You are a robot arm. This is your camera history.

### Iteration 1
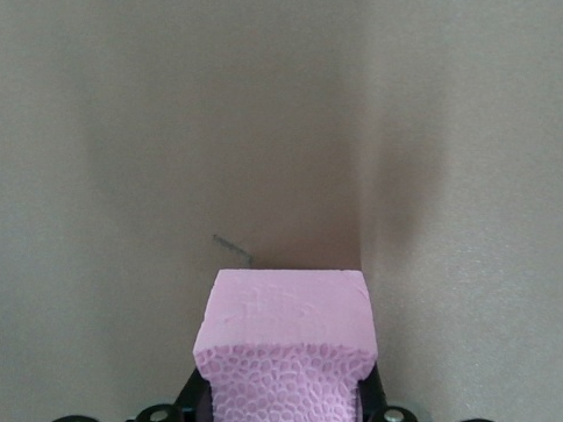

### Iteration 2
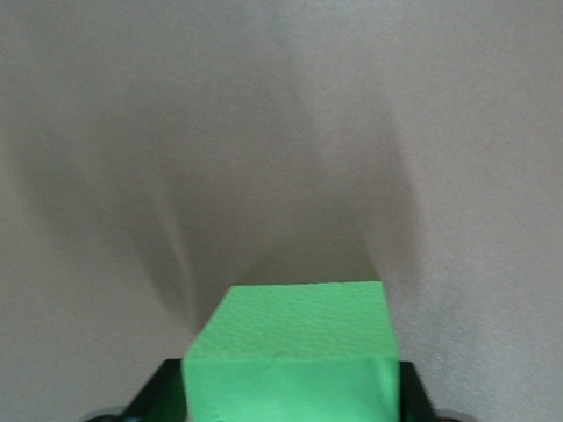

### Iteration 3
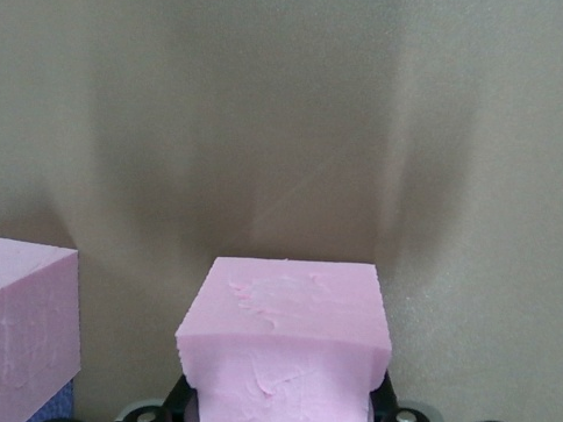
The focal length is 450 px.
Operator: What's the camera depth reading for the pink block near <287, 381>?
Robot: Maybe 12.7 cm.
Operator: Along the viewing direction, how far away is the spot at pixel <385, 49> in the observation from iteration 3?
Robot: Around 16.1 cm.
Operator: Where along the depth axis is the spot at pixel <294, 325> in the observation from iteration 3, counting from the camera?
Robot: Roughly 12.9 cm.
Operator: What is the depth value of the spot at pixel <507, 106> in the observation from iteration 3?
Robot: Approximately 15.8 cm.
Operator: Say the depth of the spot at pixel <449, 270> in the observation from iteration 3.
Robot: 17.4 cm from the camera.
